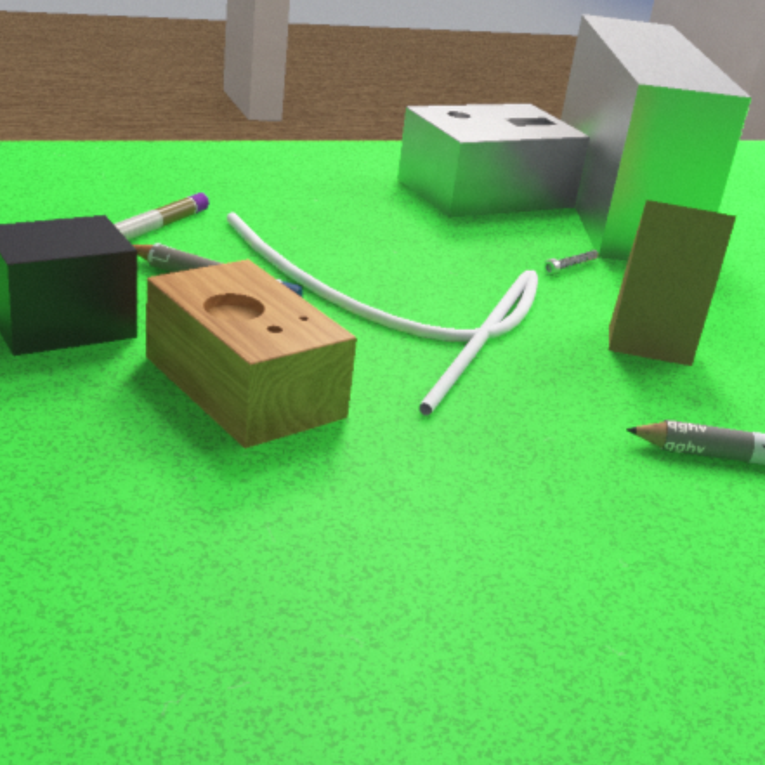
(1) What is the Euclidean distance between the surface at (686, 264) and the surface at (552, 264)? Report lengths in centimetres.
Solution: around 11.0 cm
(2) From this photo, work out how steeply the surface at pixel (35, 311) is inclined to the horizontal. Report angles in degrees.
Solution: around 90°
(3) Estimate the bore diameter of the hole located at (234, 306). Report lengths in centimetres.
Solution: around 2.5 cm
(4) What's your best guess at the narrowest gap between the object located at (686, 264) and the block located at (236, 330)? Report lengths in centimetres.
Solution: around 15.7 cm
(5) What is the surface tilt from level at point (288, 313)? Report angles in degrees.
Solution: around 0°
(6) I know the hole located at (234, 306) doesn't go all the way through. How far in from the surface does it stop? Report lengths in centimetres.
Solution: around 0.6 cm
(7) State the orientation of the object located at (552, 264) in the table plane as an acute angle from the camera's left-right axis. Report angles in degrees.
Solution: around 41°
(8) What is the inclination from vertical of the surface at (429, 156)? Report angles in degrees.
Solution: around 0°
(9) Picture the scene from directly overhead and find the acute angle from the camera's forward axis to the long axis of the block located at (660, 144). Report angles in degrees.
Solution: around 5°
